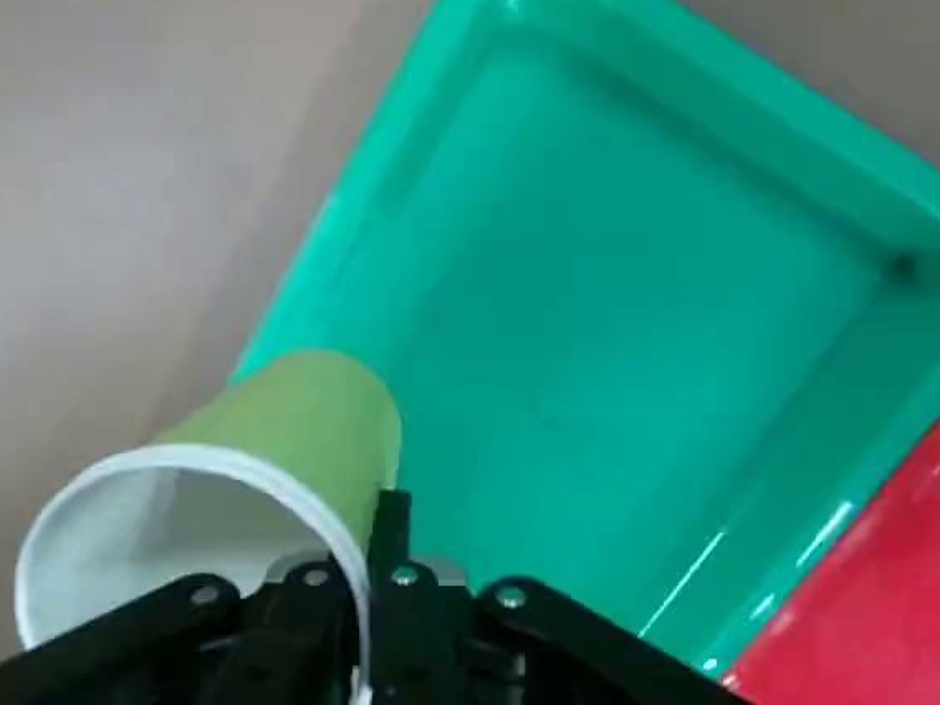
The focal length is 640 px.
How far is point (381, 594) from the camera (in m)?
0.11
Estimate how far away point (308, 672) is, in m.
0.09
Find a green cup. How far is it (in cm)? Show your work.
Position in the image: (270, 474)
Opposite edges: (61, 490), (373, 513)
Size in pixels = √((373 − 61)² + (513 − 490)²) = 313 px
Real size ≈ 6.0 cm
Distance from the camera = focal length × real size / size in pixels = 640 × 6.0 / 313 = 12.3 cm
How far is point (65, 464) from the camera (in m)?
0.32
